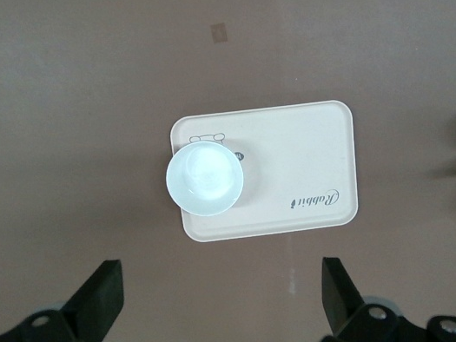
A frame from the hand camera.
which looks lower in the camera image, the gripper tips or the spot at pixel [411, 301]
In the camera image, the spot at pixel [411, 301] appears lower than the gripper tips.

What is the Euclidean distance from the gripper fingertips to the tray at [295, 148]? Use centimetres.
I estimate 42.6 cm.

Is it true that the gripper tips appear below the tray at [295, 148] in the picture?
Yes.

